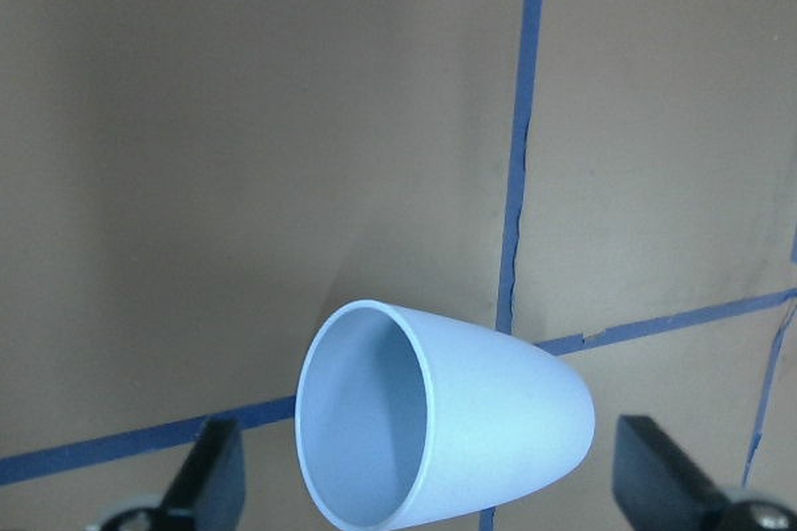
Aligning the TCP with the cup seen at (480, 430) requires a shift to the right.
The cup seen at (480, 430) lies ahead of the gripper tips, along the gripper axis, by 0.02 meters.
